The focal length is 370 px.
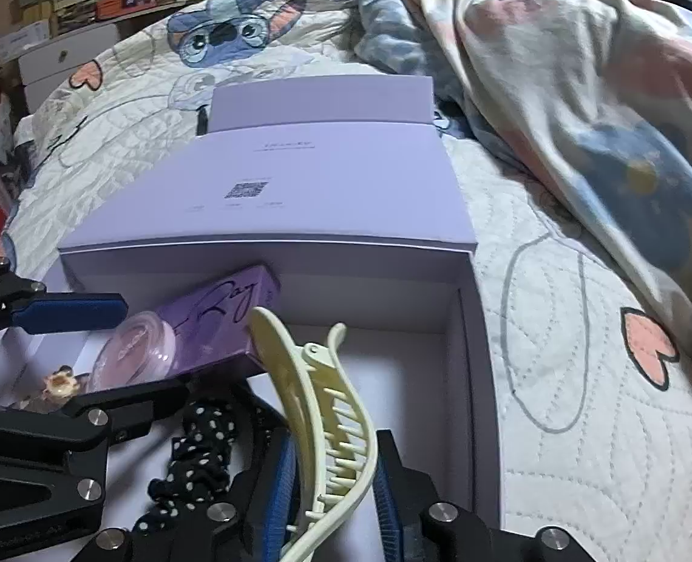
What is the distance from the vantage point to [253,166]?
226mm

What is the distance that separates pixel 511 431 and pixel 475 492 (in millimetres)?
58

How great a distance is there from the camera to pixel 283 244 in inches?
6.19

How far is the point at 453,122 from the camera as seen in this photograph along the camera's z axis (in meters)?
0.39

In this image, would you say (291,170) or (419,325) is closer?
(419,325)

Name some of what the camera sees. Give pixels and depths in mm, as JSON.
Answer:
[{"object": "black polka-dot clip", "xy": [194, 462], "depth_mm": 117}, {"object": "quilted bedspread", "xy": [570, 388], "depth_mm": 158}]

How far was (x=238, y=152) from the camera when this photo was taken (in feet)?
0.86

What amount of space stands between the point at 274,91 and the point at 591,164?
0.29 m

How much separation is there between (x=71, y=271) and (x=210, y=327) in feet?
0.38

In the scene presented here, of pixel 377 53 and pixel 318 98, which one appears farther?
pixel 377 53

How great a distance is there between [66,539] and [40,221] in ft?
1.02

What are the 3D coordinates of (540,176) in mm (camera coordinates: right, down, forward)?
(170, -98, 291)

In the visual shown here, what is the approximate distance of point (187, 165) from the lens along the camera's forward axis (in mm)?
251

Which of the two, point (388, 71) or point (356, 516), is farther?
point (388, 71)

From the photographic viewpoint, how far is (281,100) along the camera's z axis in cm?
33.8

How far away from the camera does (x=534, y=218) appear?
0.26m

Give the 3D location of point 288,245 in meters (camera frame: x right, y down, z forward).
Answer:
(-0.024, -0.015, 0.157)

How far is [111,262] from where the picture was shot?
6.78 inches
